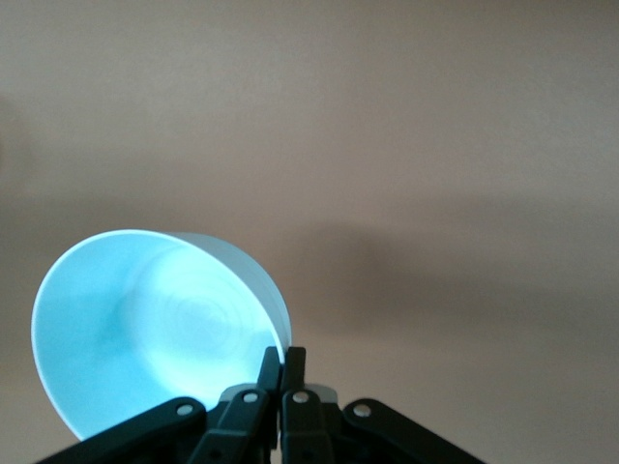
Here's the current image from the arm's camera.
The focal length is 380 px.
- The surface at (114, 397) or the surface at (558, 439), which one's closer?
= surface at (114, 397)
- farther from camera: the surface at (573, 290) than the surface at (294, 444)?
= Yes
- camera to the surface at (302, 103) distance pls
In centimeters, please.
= 35.6
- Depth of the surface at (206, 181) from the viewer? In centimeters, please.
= 38.6
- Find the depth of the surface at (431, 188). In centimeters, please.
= 36.0
